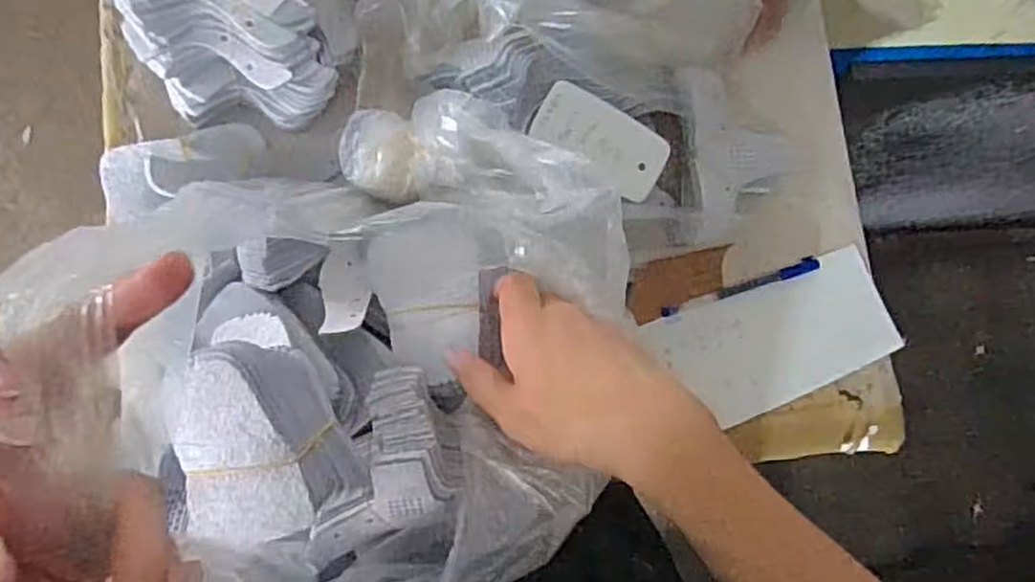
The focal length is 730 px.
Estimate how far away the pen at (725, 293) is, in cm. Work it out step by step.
Opposite edges: (661, 316), (819, 260)
True size parallel to the image plane ≈ 13.8 cm
Size in the image = √((819 - 661)² + (316 - 260)²) = 168 px
Depth = focal length × true size / size in the image = 730 × 13.8 / 168 = 60.0 cm
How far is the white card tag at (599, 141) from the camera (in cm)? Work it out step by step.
Opposite edges: (543, 101), (659, 178)
True size parallel to the image plane ≈ 10.3 cm
Size in the image = √((659 - 543)² + (178 - 101)²) = 139 px
Depth = focal length × true size / size in the image = 730 × 10.3 / 139 = 54.1 cm
